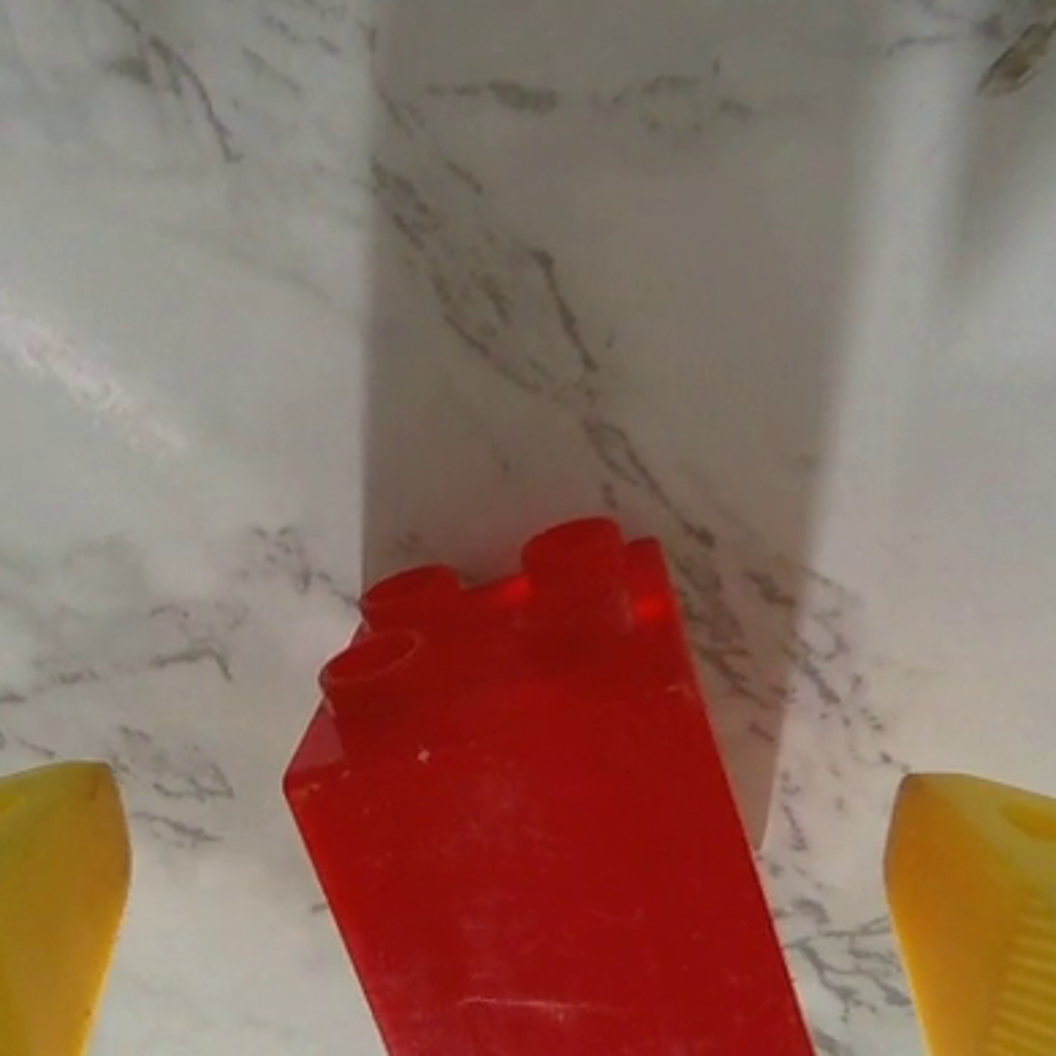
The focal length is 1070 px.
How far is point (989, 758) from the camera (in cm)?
10.7
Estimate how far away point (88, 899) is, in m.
0.086
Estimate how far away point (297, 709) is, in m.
0.110
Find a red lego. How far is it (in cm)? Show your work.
Pixel: (511, 796)
Edge pixels: (329, 898), (724, 778)
Span in the image = √((724 − 329)² + (898 − 778)²) = 413 px
Real span ≈ 3.2 cm
Distance = focal length × real span / span in the image = 1070 × 3.2 / 413 = 8.3 cm
